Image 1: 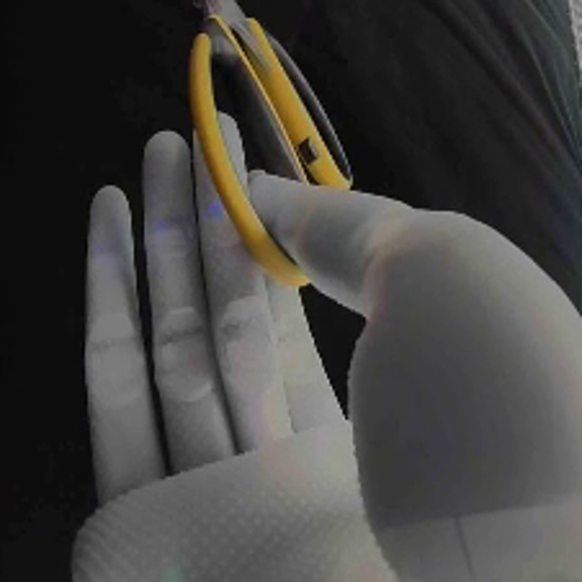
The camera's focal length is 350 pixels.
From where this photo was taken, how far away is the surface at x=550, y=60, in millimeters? ~1072 mm
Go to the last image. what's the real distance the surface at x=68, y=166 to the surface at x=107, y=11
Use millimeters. ~227 mm
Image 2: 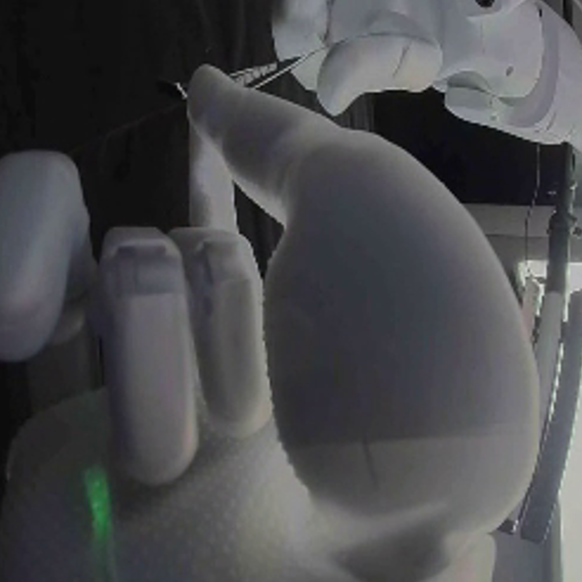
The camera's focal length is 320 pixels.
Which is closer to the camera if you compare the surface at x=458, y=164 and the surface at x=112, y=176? the surface at x=112, y=176
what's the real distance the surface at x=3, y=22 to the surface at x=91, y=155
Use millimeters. ~250 mm
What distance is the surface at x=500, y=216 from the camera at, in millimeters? ~2421 mm
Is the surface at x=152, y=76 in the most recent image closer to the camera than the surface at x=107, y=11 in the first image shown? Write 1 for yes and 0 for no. 0
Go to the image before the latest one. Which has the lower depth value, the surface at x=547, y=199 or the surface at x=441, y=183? the surface at x=441, y=183
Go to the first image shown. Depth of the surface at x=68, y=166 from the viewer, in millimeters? ~467 mm
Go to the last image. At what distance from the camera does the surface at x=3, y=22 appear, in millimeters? ~277 mm
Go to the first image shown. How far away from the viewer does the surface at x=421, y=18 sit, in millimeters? ~763 mm
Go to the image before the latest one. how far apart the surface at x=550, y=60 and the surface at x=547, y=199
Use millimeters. ~602 mm
